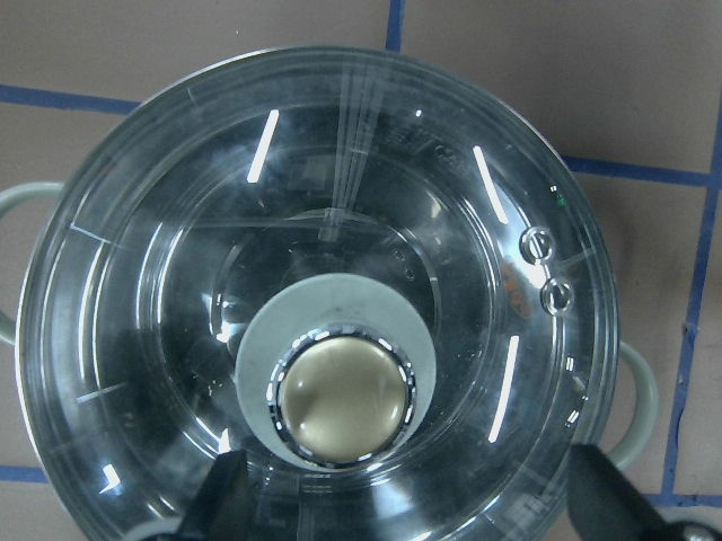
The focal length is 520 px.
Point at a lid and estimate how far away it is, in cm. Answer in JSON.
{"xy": [188, 335], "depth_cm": 27.2}
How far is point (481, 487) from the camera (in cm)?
24.8
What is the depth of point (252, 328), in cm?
18.2
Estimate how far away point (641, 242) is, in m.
0.367
